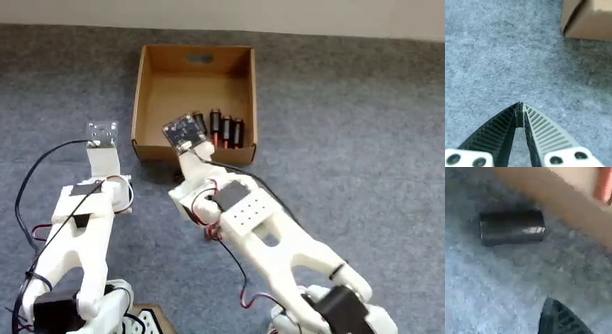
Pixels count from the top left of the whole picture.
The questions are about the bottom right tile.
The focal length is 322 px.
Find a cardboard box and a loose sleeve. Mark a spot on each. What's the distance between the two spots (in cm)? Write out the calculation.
Cardboard box: pixel (554, 195), depth ≈ 16.5 cm
Loose sleeve: pixel (512, 227), depth ≈ 18.3 cm
Difference across the image ≈ 2.5 cm
Depth difference = 18.3 - 16.5 = 1.8 cm
Straight-line distance = √(difference across the image² + depth difference²) = √(2.5² + 1.8²) = 3.1 cm
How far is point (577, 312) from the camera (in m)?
0.183
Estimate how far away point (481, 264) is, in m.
0.191
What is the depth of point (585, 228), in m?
0.181
